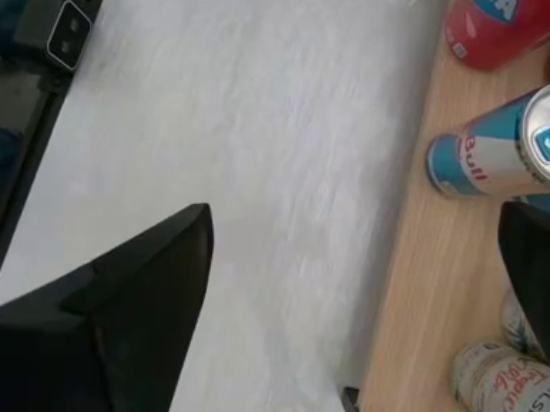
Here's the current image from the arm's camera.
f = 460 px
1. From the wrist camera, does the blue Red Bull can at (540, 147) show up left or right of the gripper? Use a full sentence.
Relative to the gripper, the blue Red Bull can at (540, 147) is on the right.
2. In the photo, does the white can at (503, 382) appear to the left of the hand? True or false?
false
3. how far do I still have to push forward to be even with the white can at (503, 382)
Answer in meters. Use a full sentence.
In the pointing direction, the distance still to close between the jaws and the white can at (503, 382) is 0.105 m.
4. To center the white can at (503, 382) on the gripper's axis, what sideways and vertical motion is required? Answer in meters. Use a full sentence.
Aligning the claw with the white can at (503, 382) in gripper coordinates takes 0.100 m right and 0.158 m down.
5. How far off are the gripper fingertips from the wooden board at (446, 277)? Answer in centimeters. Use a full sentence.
The distance separating the wooden board at (446, 277) from the fingertips is 24.7 cm.
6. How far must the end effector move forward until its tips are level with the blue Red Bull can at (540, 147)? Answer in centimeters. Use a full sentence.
Measured along the approach axis, the fingertips are short of the blue Red Bull can at (540, 147) by 10.5 cm.
